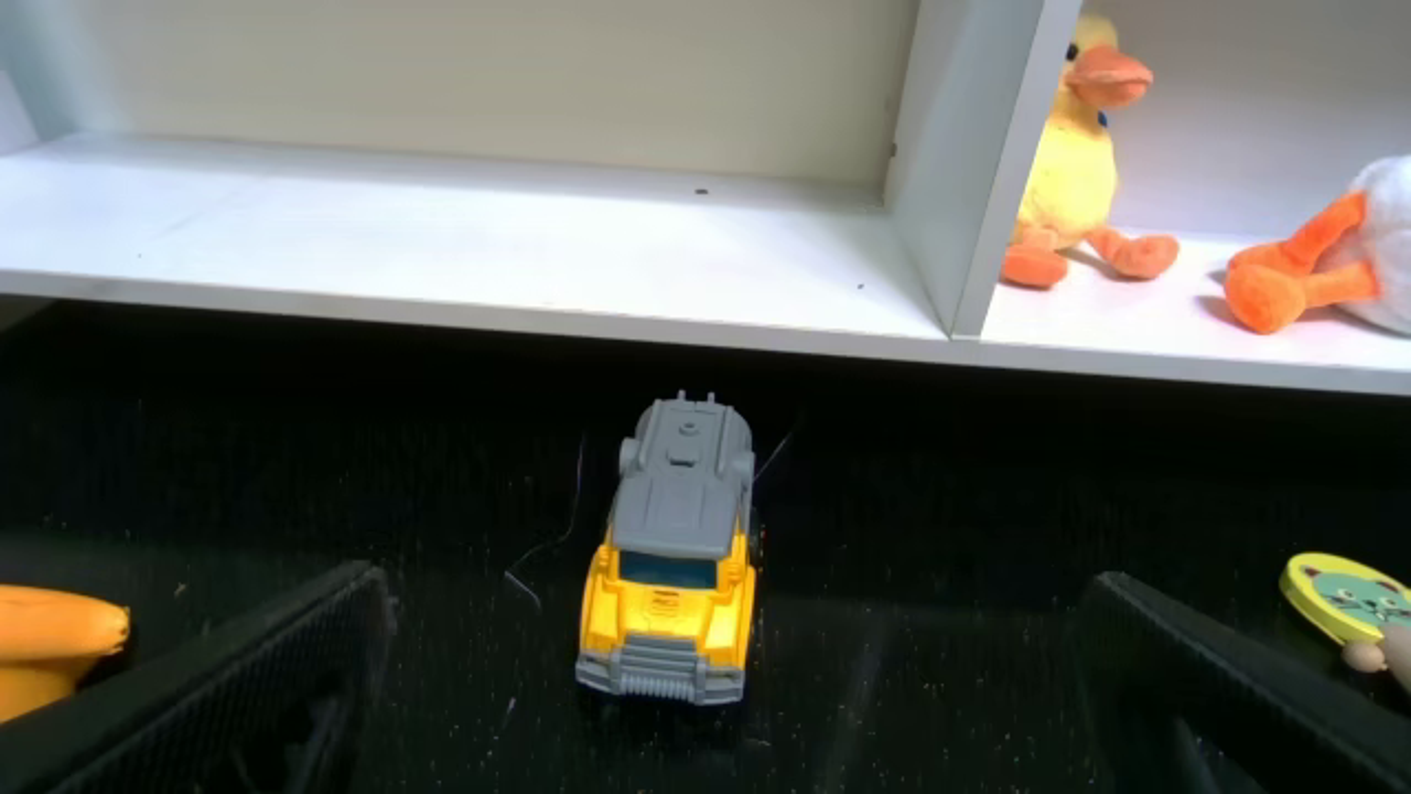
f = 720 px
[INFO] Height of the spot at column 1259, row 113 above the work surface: 16.5 centimeters
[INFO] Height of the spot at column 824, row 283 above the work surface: 9.4 centimeters
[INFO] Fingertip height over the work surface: 14.9 centimeters
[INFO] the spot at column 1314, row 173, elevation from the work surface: 13.7 centimeters
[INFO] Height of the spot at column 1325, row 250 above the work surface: 12.6 centimeters
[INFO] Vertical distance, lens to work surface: 23.3 centimeters
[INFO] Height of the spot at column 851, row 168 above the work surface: 10.9 centimeters
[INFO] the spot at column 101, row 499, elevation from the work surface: 0.0 centimeters
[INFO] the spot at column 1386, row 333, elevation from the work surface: 10.1 centimeters
